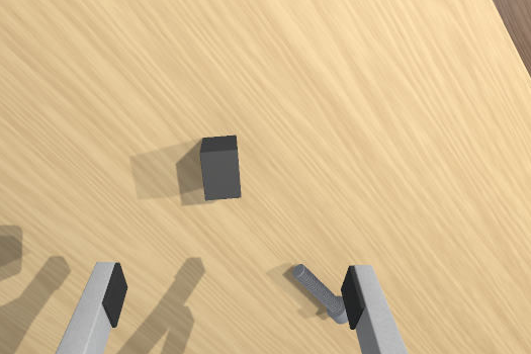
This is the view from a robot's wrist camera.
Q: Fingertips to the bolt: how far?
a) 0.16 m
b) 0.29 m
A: a)
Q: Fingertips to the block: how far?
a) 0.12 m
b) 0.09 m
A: b)
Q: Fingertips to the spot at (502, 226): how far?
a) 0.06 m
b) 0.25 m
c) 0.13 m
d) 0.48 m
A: b)
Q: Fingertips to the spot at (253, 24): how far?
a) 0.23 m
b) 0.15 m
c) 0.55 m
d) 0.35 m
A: b)
